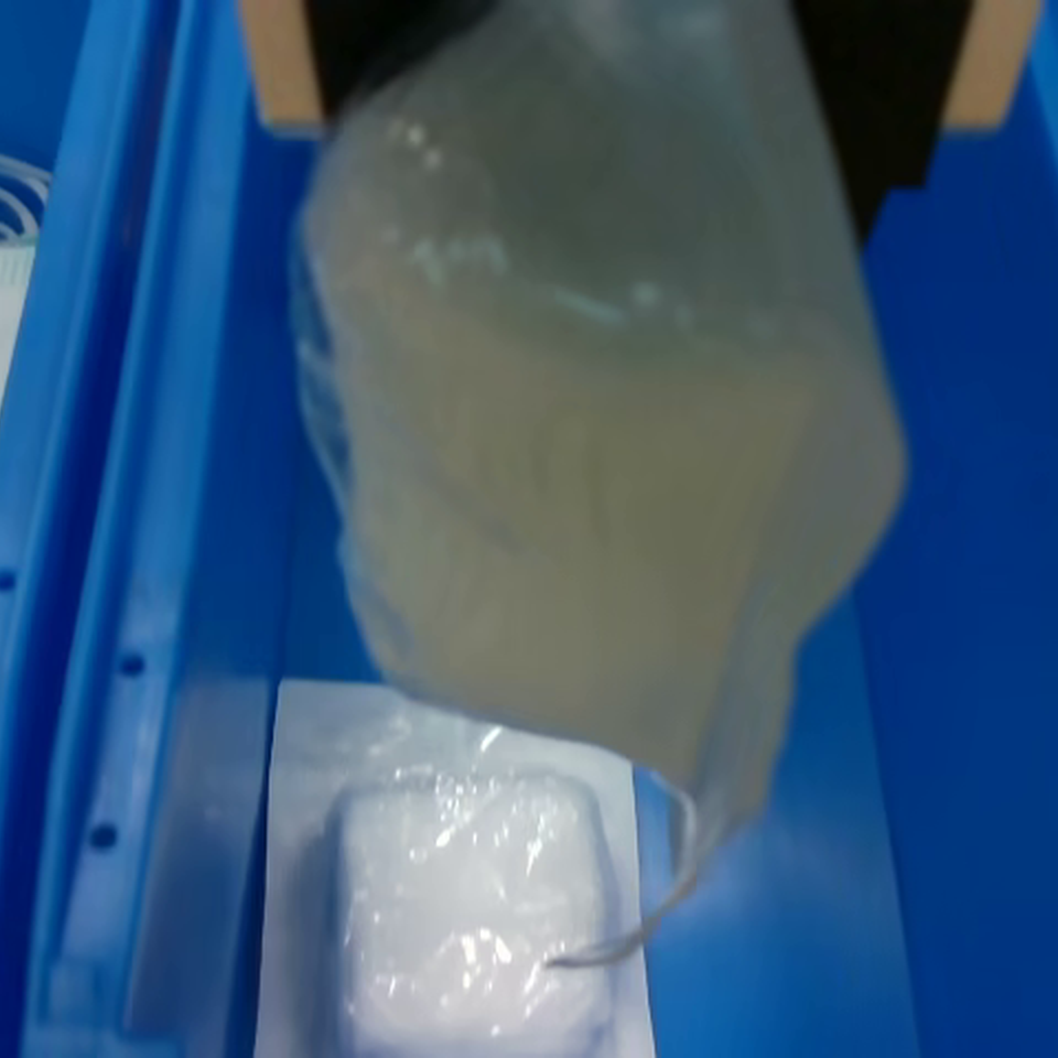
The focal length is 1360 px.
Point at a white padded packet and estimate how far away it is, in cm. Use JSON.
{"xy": [468, 913], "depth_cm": 25.0}
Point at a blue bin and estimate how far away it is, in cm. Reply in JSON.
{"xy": [997, 662], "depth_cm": 25.7}
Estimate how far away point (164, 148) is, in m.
0.213
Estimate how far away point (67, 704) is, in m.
0.170
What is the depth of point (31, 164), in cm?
34.7
